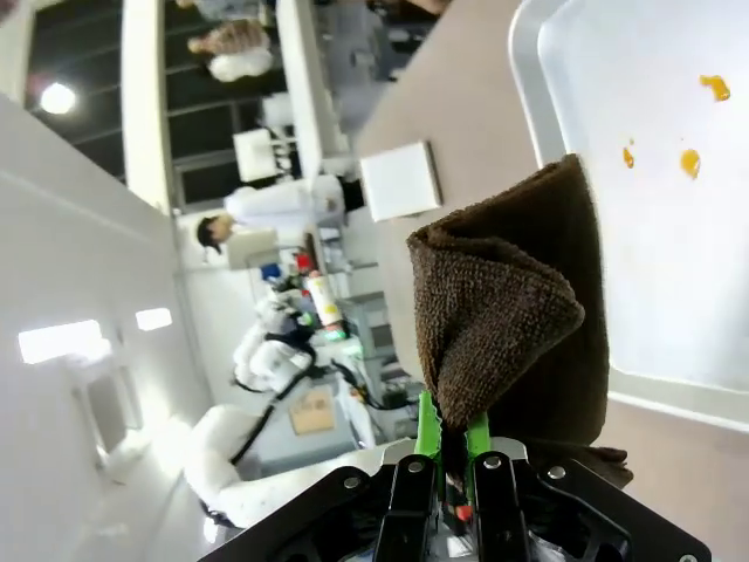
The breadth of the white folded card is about 11.9 cm.
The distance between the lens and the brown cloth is 11.4 cm.
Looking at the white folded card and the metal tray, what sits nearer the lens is the metal tray.
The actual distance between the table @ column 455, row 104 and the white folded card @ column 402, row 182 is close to 15.3 cm.
